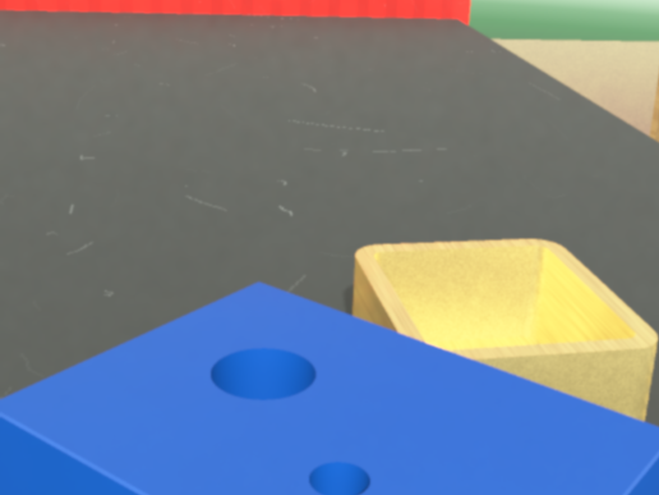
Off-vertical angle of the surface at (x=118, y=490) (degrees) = 1
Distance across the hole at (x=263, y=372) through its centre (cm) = 2.3
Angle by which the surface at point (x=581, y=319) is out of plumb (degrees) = 0
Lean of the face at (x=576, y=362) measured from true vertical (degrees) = 0
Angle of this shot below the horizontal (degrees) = 22
